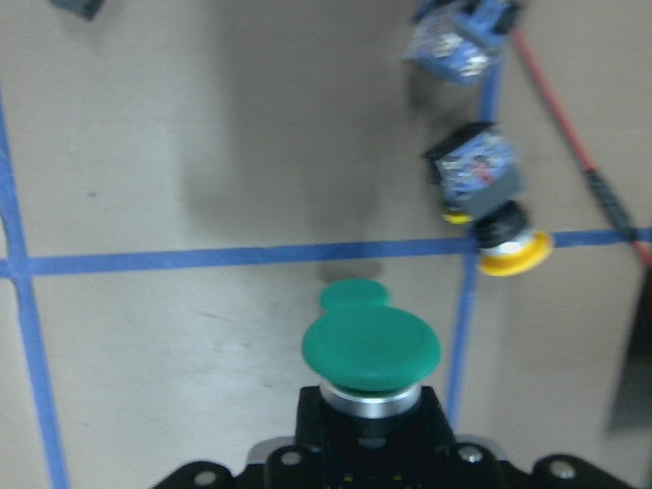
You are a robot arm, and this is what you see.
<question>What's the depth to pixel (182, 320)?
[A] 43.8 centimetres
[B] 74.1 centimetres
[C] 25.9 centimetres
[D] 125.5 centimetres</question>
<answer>[C] 25.9 centimetres</answer>
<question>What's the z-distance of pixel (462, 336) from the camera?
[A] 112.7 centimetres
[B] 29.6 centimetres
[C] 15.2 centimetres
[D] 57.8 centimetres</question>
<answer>[B] 29.6 centimetres</answer>
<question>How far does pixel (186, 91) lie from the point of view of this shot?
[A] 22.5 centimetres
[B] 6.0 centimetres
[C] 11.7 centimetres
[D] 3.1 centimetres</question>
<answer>[A] 22.5 centimetres</answer>
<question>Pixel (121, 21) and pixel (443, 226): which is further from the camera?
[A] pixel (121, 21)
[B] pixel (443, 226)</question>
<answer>[B] pixel (443, 226)</answer>
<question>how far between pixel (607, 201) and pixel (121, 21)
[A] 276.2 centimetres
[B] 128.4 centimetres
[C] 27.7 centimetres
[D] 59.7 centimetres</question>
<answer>[C] 27.7 centimetres</answer>
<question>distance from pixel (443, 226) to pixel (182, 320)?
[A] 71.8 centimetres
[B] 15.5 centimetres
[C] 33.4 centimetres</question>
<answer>[B] 15.5 centimetres</answer>
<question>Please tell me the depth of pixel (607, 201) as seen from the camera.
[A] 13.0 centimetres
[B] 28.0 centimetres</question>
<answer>[B] 28.0 centimetres</answer>
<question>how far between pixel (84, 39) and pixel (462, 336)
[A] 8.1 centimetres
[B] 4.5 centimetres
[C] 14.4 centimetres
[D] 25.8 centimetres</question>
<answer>[D] 25.8 centimetres</answer>
